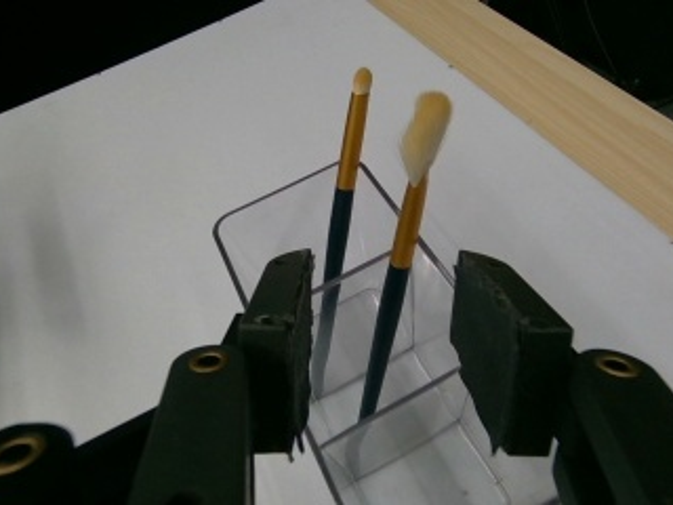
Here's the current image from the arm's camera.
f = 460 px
Pixel (625, 38): less than 90cm from camera?
a: Yes
b: No
=> b
Does the camera see pixel (295, 135) from a shorter distance than pixel (394, 287)?
a: Yes
b: No
=> b
Can you see whether pixel (177, 257) or pixel (322, 68) is farther from the camera?
a: pixel (322, 68)
b: pixel (177, 257)
=> a
